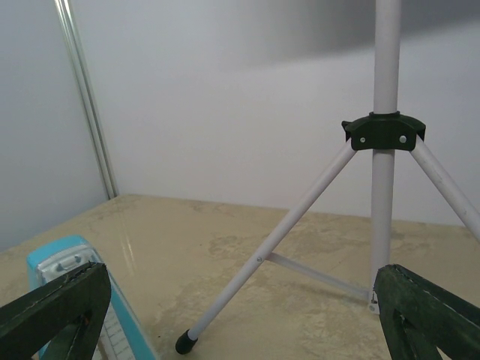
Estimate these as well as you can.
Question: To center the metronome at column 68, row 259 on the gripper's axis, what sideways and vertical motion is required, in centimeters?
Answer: 12.0 centimeters left, 6.6 centimeters down

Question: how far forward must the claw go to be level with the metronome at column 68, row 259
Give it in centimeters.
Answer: around 8.2 centimeters

